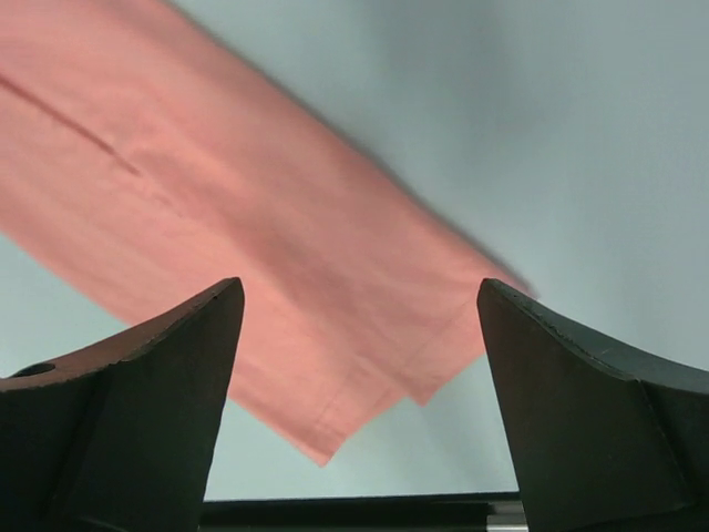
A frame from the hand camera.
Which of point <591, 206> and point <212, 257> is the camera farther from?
point <212, 257>
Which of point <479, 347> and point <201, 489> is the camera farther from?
point <479, 347>
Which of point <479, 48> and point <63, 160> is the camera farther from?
point <63, 160>
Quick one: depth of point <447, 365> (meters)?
0.271
